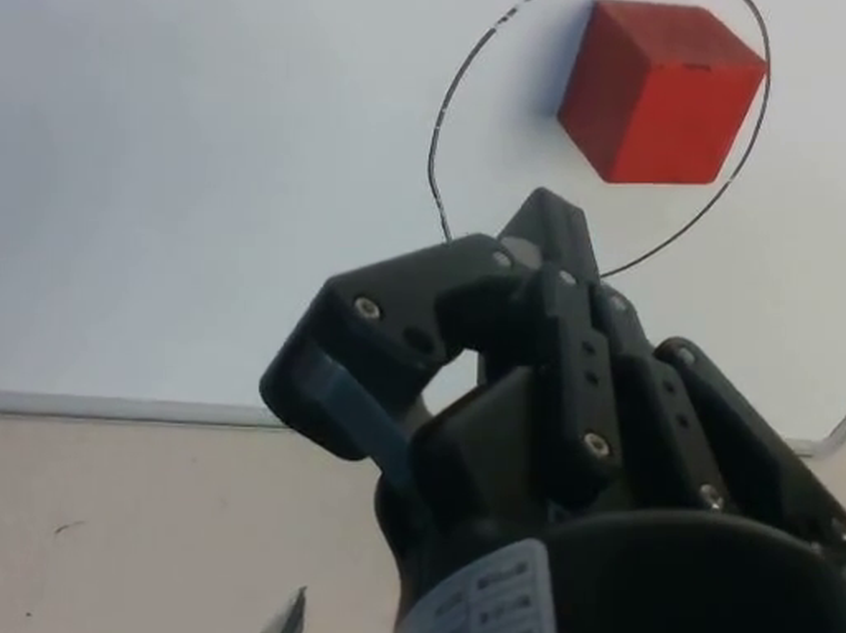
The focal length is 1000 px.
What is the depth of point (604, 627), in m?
0.109
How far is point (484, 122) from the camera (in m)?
0.417
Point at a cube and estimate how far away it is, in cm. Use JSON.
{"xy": [663, 86], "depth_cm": 36.2}
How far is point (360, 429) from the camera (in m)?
0.159
